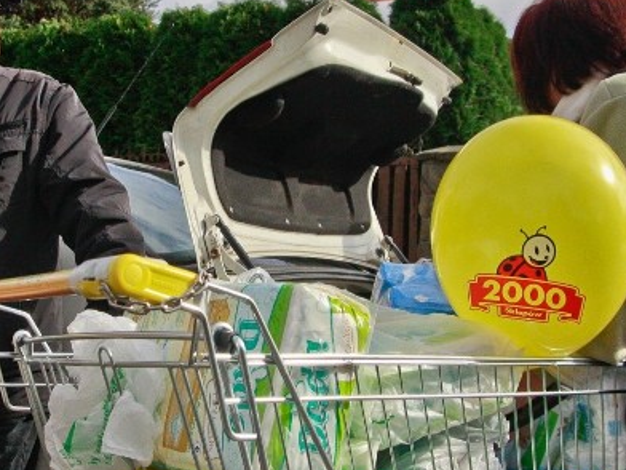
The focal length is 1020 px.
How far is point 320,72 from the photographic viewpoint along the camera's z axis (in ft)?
10.0

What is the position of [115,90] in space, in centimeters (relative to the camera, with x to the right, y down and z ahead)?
(-234, -171, 1196)

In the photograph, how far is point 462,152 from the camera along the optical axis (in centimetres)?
216

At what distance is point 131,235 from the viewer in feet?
8.05

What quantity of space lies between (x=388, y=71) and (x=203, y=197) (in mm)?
695

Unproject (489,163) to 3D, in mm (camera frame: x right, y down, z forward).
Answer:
(349, -141, 2055)

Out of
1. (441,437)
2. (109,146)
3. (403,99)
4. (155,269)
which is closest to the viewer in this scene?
(155,269)

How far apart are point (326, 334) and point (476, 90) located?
343 inches

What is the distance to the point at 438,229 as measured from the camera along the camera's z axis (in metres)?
2.14

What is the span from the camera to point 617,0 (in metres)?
2.37

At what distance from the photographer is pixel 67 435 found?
5.88ft

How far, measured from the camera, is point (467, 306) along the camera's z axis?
6.62ft

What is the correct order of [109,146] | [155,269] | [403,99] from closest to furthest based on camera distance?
[155,269] → [403,99] → [109,146]

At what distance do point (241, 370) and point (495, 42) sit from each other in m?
9.67

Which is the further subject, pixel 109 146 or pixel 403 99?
pixel 109 146

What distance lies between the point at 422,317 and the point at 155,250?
67.5 inches

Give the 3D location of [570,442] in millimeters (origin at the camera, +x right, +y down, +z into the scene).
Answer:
(509, 409, 2063)

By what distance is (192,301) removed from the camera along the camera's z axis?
1.63 metres

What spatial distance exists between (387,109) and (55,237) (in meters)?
1.23

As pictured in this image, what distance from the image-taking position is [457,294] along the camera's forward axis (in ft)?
6.74

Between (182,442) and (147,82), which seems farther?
(147,82)

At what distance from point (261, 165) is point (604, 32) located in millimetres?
1388
